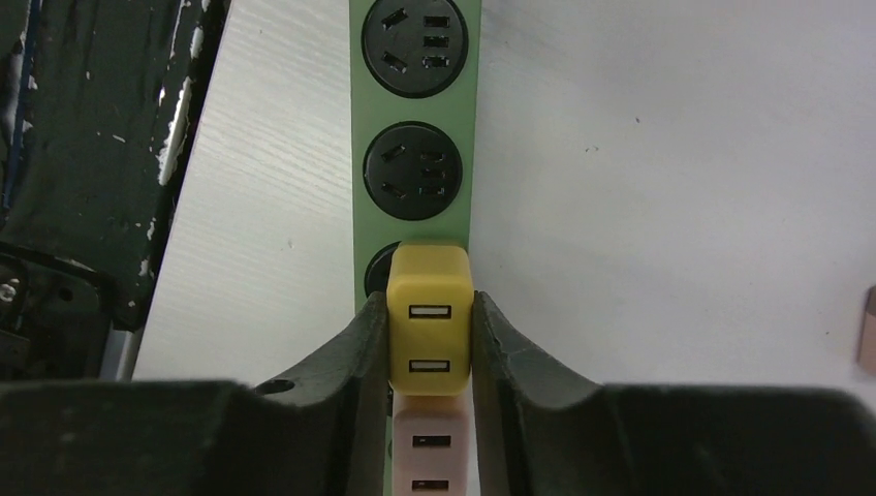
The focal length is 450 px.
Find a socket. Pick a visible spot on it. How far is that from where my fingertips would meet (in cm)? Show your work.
Where the fingertips would meet: at (430, 300), depth ≈ 15.0 cm
Socket: at (414, 31), depth ≈ 15.1 cm
Ahead = object depth - fingertip depth = 15.1 - 15.0 = 0.1 cm
Right of the fingertips ≈ -0.6 cm
Down from the fingertips ≈ -9.1 cm
Straight-line distance = √(ahead² + right² + down²) = √(0.1² + (-0.6)² + (-9.1)²) = 9.1 cm
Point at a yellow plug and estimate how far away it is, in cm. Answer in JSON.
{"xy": [430, 289], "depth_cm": 12.9}
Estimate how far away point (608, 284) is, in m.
0.212
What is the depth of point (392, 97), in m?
0.159
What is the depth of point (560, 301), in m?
0.214
